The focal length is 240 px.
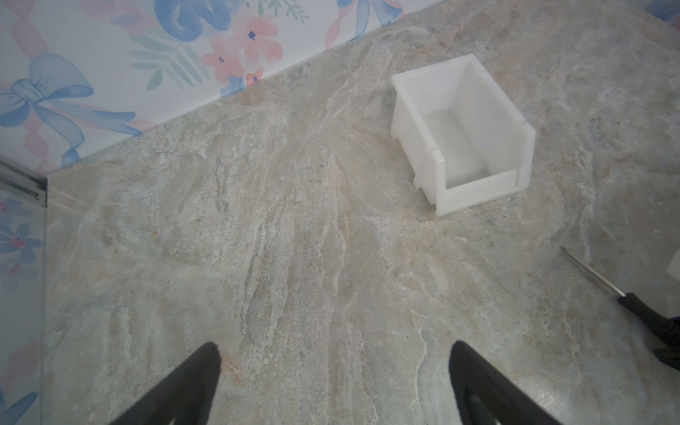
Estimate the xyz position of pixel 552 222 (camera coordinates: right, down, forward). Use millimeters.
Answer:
(277, 11, 304)

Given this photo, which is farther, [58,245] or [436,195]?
[58,245]

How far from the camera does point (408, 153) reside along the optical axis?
344 millimetres

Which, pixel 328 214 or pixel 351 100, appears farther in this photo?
pixel 351 100

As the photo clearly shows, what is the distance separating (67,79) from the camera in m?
0.329

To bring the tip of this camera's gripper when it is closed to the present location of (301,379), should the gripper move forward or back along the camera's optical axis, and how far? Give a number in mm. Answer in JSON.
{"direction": "forward", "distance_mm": 152}

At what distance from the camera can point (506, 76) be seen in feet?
1.387

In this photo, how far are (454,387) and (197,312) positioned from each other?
290 mm

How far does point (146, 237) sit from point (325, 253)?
9.98 inches

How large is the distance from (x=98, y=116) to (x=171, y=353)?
0.362 m

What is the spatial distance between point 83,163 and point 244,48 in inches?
12.81

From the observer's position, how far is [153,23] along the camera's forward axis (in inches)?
13.06

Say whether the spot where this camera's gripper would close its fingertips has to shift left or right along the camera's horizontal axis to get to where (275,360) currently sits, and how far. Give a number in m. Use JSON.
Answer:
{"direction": "left", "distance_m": 0.066}

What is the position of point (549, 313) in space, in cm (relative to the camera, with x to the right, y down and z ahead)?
(23.4, 10.3, 26.0)

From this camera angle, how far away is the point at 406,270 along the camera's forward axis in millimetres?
288

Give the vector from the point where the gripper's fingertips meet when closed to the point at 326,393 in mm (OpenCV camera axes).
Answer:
(-10, 120, 145)

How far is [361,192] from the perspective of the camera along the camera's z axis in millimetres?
338

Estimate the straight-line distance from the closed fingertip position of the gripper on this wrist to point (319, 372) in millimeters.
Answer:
187

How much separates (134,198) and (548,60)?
738 millimetres

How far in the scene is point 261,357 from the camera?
0.259 meters

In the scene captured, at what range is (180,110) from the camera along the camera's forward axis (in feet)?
1.378

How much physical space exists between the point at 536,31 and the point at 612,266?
44.4 centimetres

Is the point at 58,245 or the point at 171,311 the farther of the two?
the point at 58,245

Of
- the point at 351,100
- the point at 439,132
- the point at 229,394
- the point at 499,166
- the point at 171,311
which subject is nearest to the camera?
the point at 229,394

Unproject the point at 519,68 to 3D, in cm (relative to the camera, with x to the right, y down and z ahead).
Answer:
(33.1, -24.6, 43.0)

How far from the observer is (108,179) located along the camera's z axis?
380mm

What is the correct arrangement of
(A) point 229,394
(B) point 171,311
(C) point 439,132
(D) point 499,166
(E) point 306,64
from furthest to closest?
(E) point 306,64 > (C) point 439,132 > (D) point 499,166 > (B) point 171,311 > (A) point 229,394
